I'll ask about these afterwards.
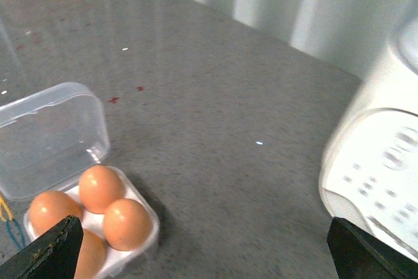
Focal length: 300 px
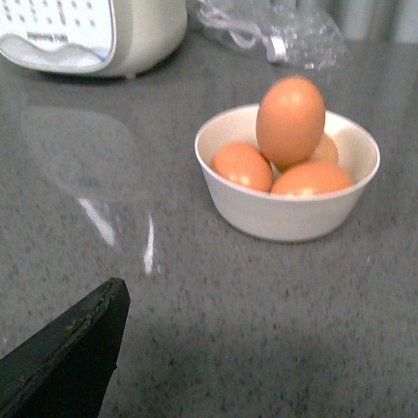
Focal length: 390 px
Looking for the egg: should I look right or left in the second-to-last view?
left
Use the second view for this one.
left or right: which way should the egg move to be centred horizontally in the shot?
left
